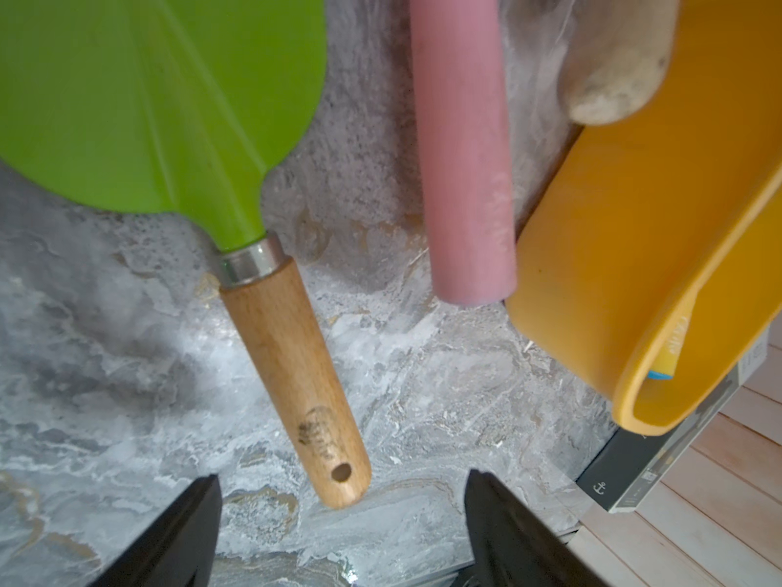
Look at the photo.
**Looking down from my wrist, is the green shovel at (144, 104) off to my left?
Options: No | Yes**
Yes

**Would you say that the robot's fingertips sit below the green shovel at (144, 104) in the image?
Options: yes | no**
yes

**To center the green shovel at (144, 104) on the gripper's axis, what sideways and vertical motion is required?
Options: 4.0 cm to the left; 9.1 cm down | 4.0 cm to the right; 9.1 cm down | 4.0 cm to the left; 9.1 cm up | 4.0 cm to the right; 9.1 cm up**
4.0 cm to the left; 9.1 cm up

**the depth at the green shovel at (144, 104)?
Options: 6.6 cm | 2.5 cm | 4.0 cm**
6.6 cm

